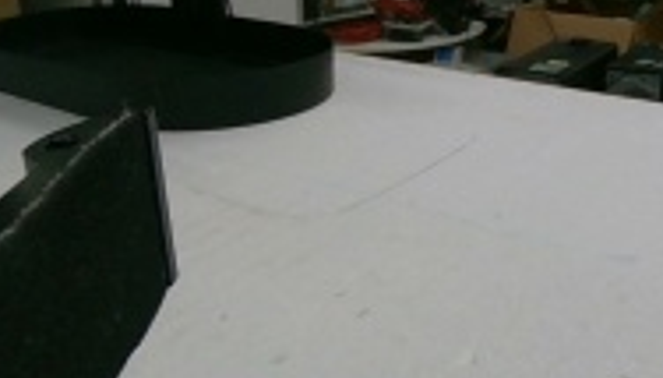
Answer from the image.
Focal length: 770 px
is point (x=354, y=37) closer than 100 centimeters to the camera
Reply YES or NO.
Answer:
NO.
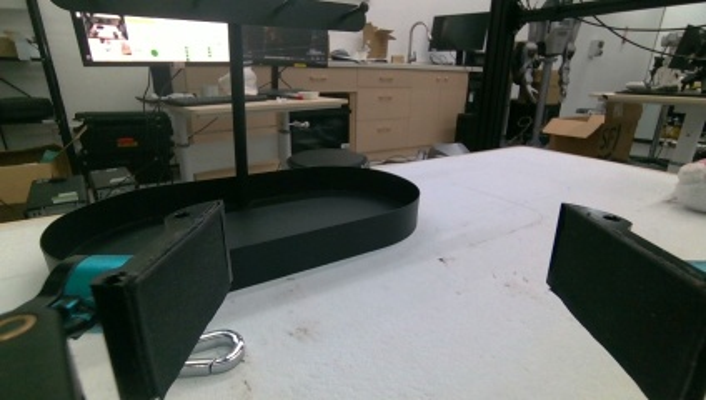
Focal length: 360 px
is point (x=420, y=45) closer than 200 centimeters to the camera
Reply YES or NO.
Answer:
NO.
